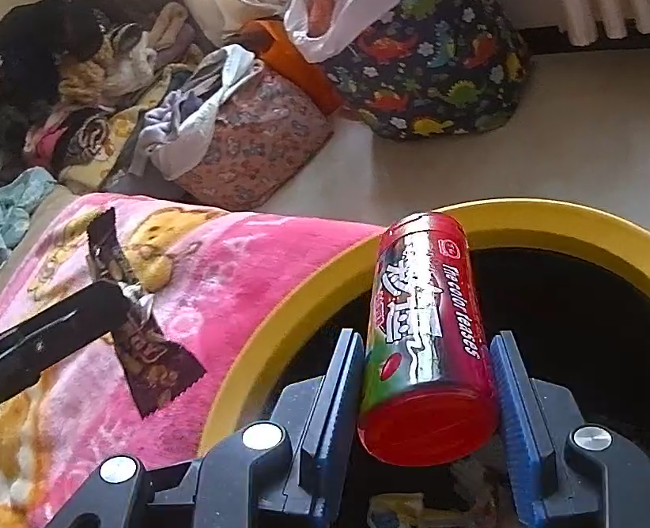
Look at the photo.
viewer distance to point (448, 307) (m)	0.12
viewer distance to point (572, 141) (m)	1.00
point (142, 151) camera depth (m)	1.56
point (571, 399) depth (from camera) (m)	0.09
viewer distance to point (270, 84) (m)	1.54
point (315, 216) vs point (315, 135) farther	point (315, 135)
